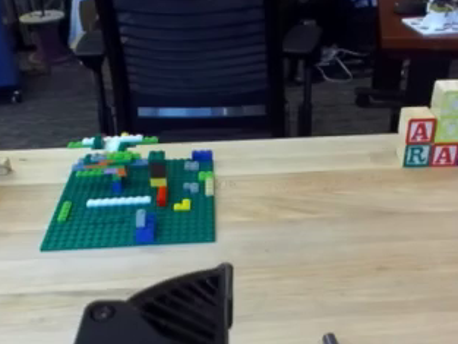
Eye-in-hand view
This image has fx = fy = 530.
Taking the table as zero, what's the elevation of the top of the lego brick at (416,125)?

5.8cm

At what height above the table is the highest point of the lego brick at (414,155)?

2.1cm

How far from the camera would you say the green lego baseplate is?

51.9cm

